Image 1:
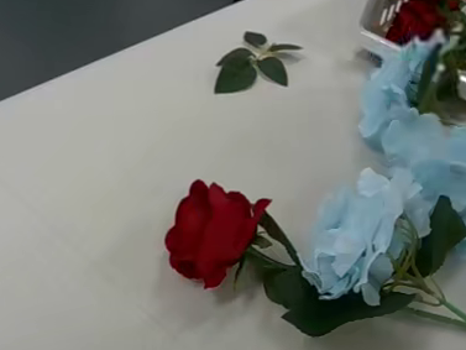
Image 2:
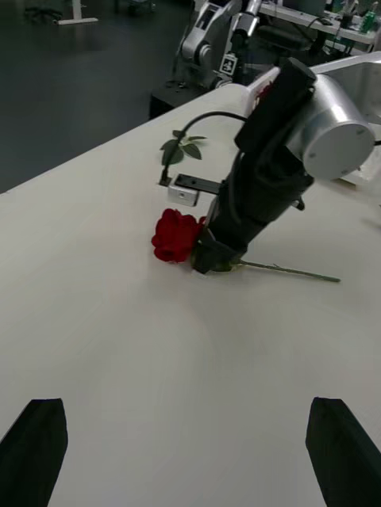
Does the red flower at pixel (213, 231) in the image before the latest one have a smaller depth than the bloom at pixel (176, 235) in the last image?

Yep.

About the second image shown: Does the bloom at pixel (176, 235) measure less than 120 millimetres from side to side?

Yep.

